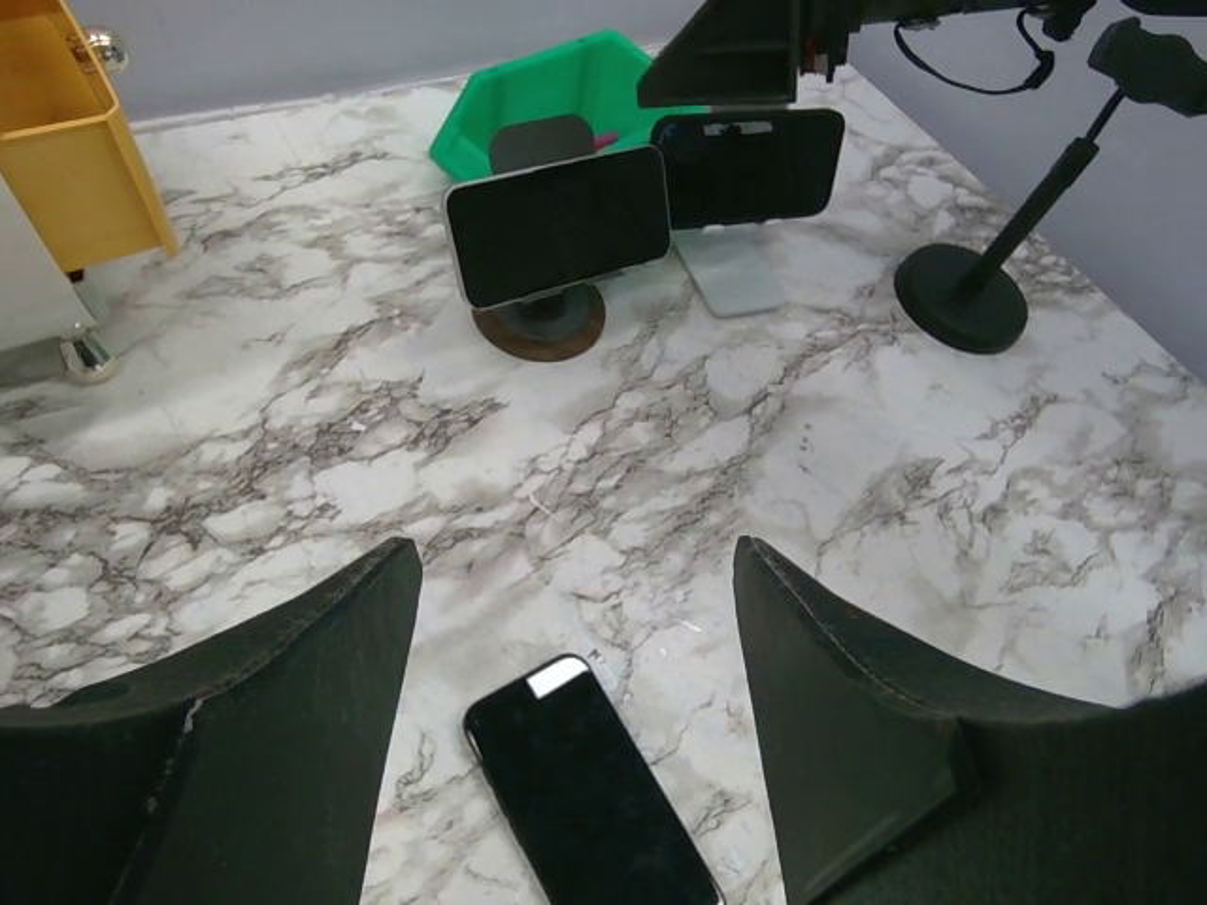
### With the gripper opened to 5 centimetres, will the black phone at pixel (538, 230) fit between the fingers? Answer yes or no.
no

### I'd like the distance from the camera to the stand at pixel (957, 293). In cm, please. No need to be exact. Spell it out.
sixty centimetres

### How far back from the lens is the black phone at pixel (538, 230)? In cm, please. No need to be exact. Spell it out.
forty-three centimetres

